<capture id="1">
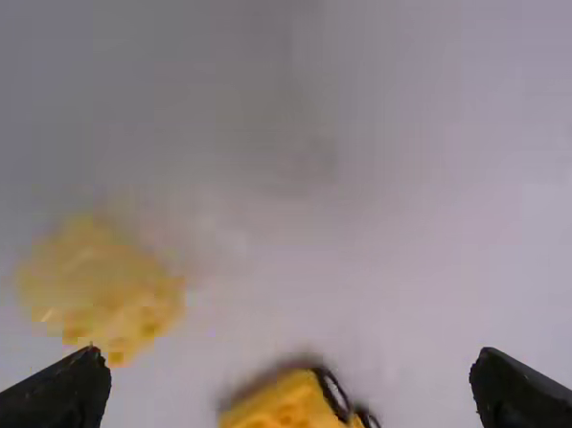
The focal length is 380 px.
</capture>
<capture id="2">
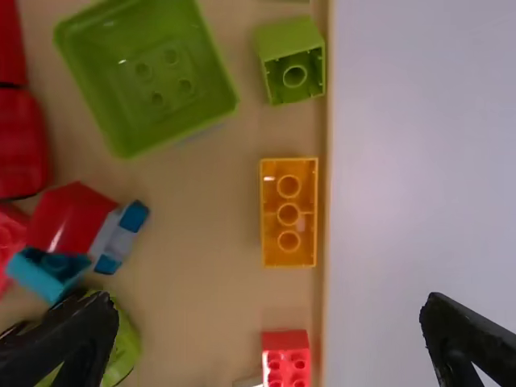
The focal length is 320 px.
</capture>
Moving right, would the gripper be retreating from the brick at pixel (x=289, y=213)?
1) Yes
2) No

2

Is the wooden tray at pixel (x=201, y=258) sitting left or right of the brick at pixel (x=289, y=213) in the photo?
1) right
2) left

2

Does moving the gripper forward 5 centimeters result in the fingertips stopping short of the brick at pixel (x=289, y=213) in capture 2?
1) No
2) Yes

2

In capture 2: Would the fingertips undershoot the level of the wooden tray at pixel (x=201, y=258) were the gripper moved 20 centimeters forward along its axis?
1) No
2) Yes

1

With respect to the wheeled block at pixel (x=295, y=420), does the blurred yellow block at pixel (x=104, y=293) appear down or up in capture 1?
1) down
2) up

2

